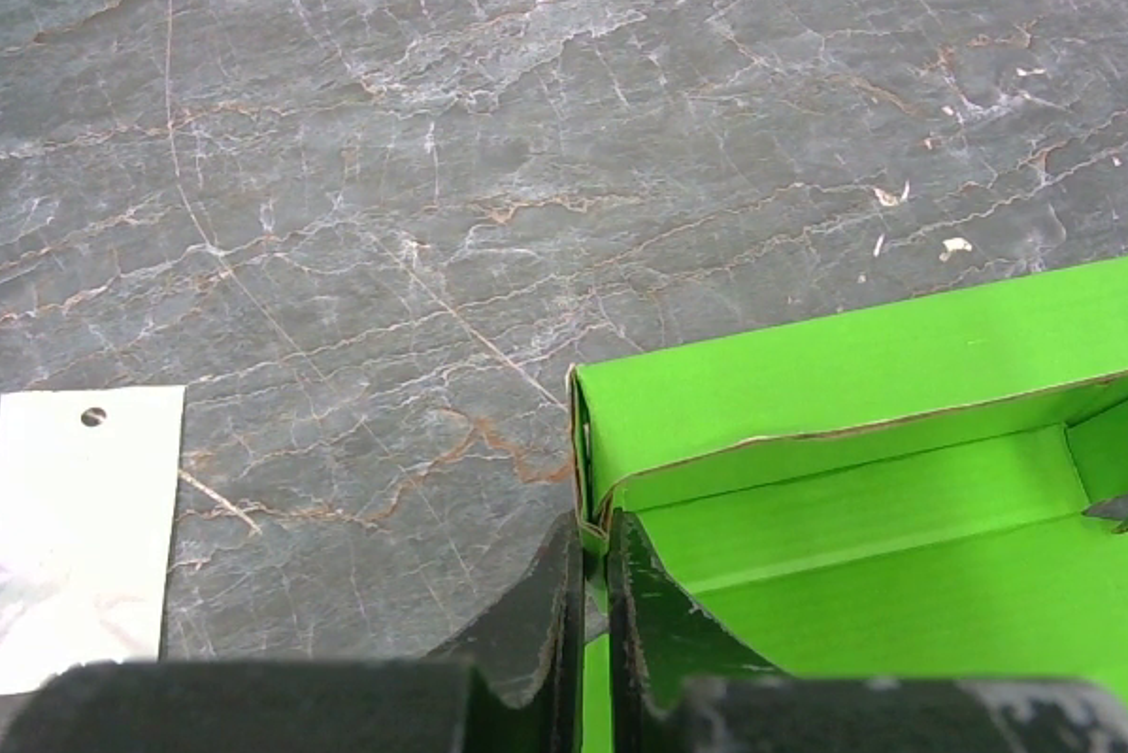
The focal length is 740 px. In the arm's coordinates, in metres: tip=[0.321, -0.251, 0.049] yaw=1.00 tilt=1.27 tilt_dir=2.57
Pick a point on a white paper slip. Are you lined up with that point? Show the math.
White paper slip: at (83, 457)
Going straight down, the gripper lands at: (597, 536)
Gap right in the image ≈ -0.136 m
Gap up in the image ≈ 0.031 m
Image right, in the arm's axes = (cos(yaw), sin(yaw)) = (cos(1.00), sin(1.00)) = (0.540, 0.841)
Image up, in the arm's axes = (-sin(yaw), cos(yaw)) = (-0.841, 0.540)
Move = gap right × image right + gap up × image up = -0.136 × (0.540, 0.841) + 0.031 × (-0.841, 0.540) = (-0.100, -0.098) m
Goal = tip + move = (0.321, -0.251) + (-0.100, -0.098) = (0.221, -0.349) m
Length of the move = √((-0.100)² + (-0.098)²) = 0.140 m
Lined up (within 0.02 m)? 0.140 ≥ 0.02, so no
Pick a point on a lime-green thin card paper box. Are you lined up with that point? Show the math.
Lime-green thin card paper box: at (868, 485)
Going straight down, the gripper lands at: (597, 536)
Gap right in the image ≈ 0.068 m
Gap up in the image ≈ 0.022 m
Image right, in the arm's axes = (cos(yaw), sin(yaw)) = (cos(1.00), sin(1.00)) = (0.540, 0.841)
Image up, in the arm's axes = (-sin(yaw), cos(yaw)) = (-0.841, 0.540)
Move = gap right × image right + gap up × image up = 0.068 × (0.540, 0.841) + 0.022 × (-0.841, 0.540) = (0.018, 0.069) m
Goal = tip + move = (0.321, -0.251) + (0.018, 0.069) = (0.339, -0.182) m
Length of the move = √(0.018² + 0.069²) = 0.071 m
Lined up (within 0.02 m)? 0.071 ≥ 0.02, so no
